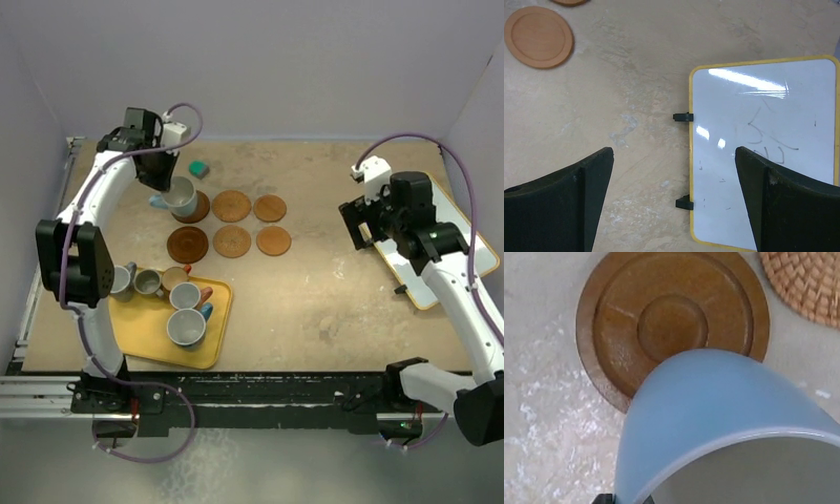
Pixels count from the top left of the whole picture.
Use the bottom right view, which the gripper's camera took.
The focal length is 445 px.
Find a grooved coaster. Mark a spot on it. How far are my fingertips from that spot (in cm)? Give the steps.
Where the fingertips would meet: pixel (625, 502), depth ≈ 14.8 cm
Grooved coaster: pixel (667, 309), depth ≈ 25.1 cm
Forward = object depth − fingertip depth = 25.1 − 14.8 = 10.3 cm
Right of the fingertips ≈ 1.8 cm
Down from the fingertips ≈ -9.2 cm
Straight-line distance = √(forward² + right² + down²) = √(10.3² + 1.8² + (-9.2)²) = 13.9 cm
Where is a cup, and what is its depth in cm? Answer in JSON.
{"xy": [759, 458], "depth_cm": 19.4}
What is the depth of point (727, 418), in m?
0.12
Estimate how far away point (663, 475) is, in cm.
10.9
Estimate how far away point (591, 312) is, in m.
0.25
